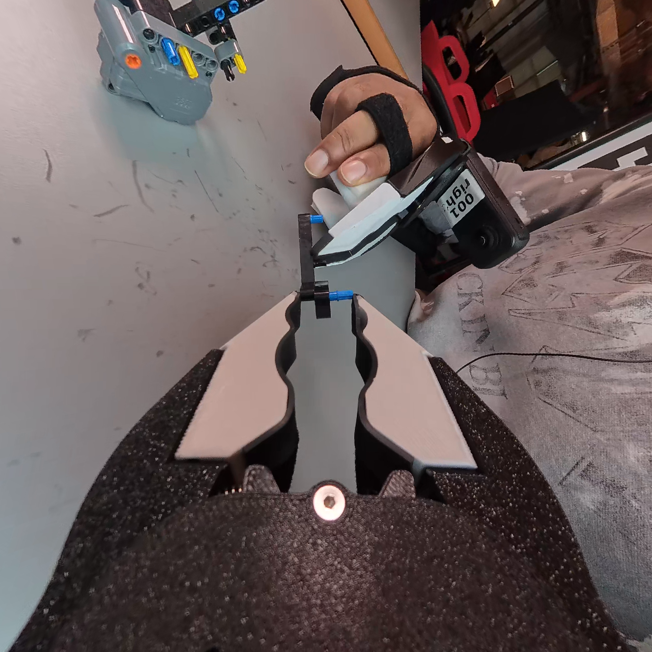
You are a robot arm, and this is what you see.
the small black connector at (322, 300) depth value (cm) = 14.4
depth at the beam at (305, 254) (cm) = 16.6
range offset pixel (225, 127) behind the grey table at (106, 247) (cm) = 7.2
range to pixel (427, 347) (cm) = 28.5
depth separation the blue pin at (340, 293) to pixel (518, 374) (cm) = 9.8
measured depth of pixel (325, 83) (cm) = 21.1
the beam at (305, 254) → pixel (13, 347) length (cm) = 13.0
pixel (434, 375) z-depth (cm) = 8.6
